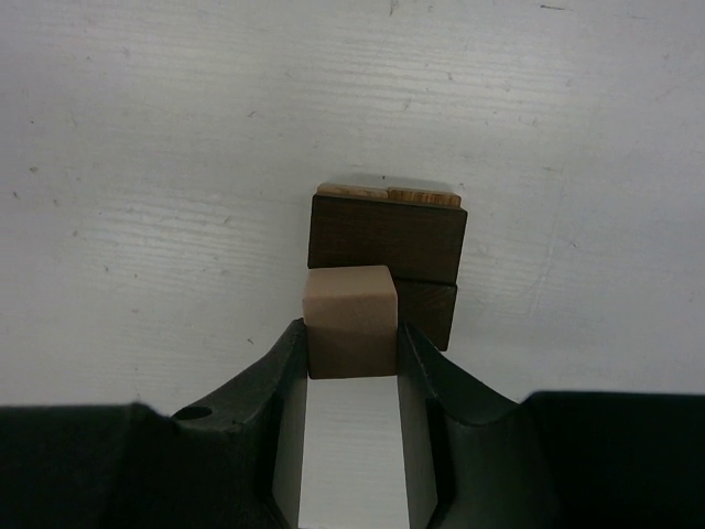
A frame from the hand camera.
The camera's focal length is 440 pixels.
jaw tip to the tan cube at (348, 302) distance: 1.0 centimetres.
